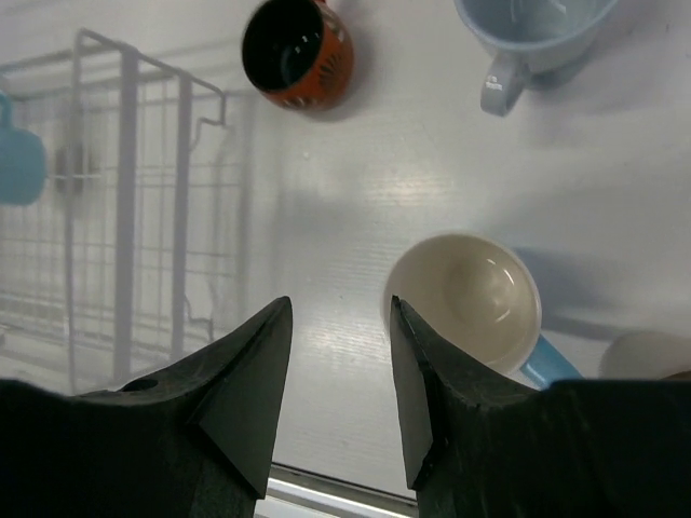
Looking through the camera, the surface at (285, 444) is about 38.6 centimetres away.
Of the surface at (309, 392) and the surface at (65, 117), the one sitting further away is the surface at (65, 117).
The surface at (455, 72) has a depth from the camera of 31.6 centimetres.
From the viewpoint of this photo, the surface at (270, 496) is 39.0 centimetres away.
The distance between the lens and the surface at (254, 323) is 11.7 centimetres.
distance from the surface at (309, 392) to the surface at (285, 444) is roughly 5.8 centimetres
